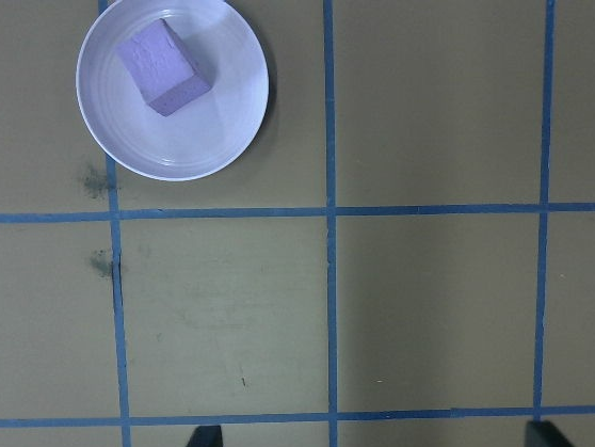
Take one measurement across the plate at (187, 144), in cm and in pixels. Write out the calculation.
Physical span ≈ 19.8 cm
Opposite edges: (77, 90), (268, 90)
Span in the image = 268 − 77 = 191 px
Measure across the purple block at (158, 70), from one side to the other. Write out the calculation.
Physical span ≈ 5.7 cm
Opposite edges: (137, 84), (187, 52)
Span in the image = √((187 − 137)² + (84 − 52)²) = 59 px
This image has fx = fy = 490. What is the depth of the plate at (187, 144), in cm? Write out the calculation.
Depth = focal length × physical span ÷ span in the image = 490 × 19.8 ÷ 191 = 50.8 cm
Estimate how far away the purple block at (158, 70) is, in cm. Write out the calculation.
Depth = focal length × physical span ÷ span in the image = 490 × 5.7 ÷ 59 = 47.3 cm
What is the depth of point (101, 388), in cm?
56.7
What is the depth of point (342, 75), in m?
0.541
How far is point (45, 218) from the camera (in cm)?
54.7
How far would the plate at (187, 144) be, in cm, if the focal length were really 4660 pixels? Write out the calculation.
Depth = focal length × physical span ÷ span in the image = 4660 × 19.8 ÷ 191 = 483.1 cm
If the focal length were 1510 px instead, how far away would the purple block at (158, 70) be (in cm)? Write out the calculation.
Depth = focal length × physical span ÷ span in the image = 1510 × 5.7 ÷ 59 = 145.9 cm
